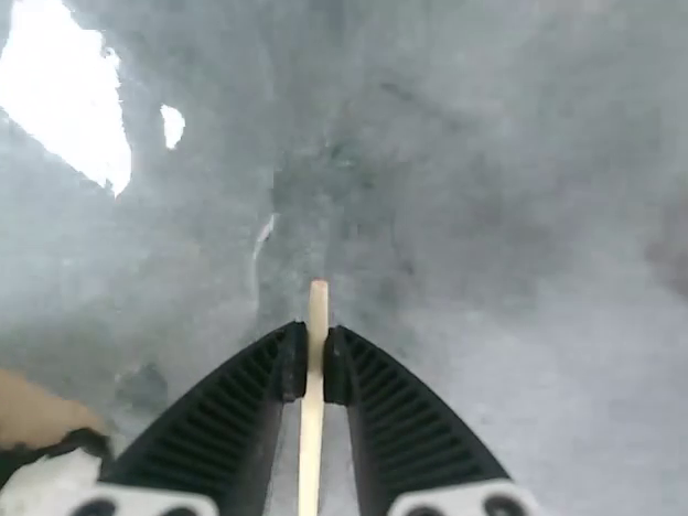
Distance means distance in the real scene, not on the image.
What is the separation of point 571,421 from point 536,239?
0.075 metres

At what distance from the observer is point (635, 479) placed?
0.619 ft

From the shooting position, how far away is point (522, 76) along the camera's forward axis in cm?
12.6

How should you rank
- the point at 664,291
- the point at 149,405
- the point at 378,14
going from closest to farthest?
the point at 378,14
the point at 664,291
the point at 149,405

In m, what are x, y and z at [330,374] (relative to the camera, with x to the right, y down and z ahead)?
(-0.003, 0.028, 0.120)

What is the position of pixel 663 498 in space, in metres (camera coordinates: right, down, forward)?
(0.126, 0.095, 0.193)

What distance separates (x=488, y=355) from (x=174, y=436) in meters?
0.109

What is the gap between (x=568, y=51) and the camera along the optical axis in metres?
0.123

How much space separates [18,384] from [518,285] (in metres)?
0.170

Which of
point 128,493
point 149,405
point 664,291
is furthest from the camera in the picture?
point 149,405

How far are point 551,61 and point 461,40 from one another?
0.024 m

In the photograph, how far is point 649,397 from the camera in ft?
0.563

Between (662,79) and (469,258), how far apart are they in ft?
0.221

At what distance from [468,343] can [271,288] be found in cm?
6.7

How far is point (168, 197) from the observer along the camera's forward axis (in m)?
0.142

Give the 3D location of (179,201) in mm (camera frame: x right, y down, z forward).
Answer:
(-47, -16, 143)

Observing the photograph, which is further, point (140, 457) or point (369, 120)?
point (369, 120)

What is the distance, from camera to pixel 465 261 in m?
0.150

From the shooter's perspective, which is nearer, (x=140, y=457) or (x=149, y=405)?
(x=140, y=457)

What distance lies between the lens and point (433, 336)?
16.2 cm

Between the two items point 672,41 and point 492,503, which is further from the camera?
point 672,41

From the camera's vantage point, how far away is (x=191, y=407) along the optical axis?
0.096 meters

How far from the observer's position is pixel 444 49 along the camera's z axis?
0.403ft
